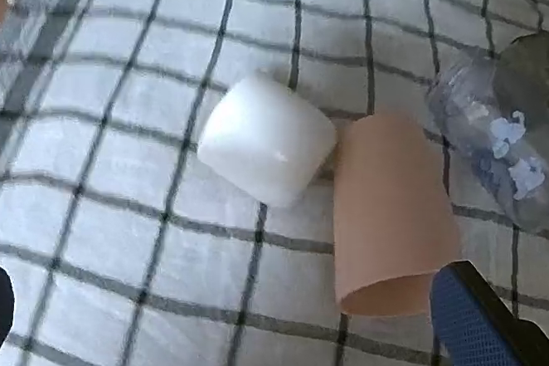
the white cup at (266, 139)_width (cm):
6.6
